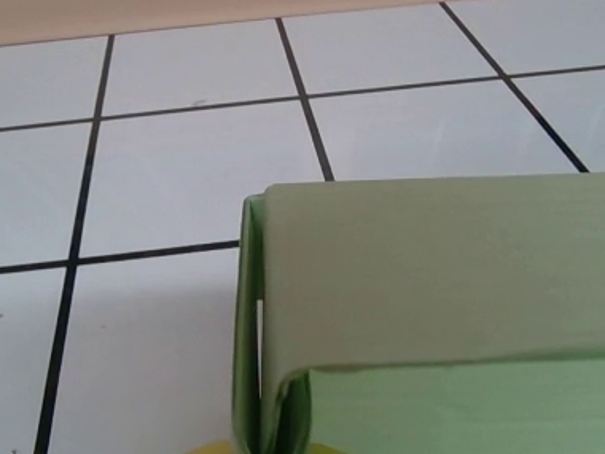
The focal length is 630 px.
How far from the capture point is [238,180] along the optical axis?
25.6 centimetres

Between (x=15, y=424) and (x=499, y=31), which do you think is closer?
(x=15, y=424)

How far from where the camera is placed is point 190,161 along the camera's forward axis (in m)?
0.268

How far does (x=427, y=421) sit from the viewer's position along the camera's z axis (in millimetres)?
92

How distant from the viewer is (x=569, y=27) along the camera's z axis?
0.359 metres

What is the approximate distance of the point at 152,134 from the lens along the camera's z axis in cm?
28.4

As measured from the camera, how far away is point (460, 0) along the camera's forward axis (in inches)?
15.61

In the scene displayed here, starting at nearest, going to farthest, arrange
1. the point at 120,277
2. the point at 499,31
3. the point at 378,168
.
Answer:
1. the point at 120,277
2. the point at 378,168
3. the point at 499,31

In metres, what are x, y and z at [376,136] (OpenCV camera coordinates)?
(0.032, -0.039, 0.280)

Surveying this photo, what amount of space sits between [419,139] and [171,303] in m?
0.134

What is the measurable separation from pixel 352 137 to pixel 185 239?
0.092 metres

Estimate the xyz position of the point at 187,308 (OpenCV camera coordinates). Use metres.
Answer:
(-0.038, 0.027, 0.204)

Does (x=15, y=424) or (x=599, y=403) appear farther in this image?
(x=15, y=424)

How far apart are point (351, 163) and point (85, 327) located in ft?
0.414

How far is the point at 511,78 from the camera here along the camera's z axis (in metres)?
0.316

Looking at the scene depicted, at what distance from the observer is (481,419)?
0.094 m

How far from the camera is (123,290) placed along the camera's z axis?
0.210 m

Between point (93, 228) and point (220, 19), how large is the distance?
0.198m

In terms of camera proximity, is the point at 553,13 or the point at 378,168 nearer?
the point at 378,168

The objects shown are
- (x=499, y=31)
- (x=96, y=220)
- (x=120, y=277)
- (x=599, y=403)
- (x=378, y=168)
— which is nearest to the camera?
(x=599, y=403)

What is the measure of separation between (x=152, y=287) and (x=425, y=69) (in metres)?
0.190

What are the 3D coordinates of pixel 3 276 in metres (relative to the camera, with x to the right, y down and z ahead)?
(-0.106, 0.017, 0.216)

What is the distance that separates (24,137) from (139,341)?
0.473ft
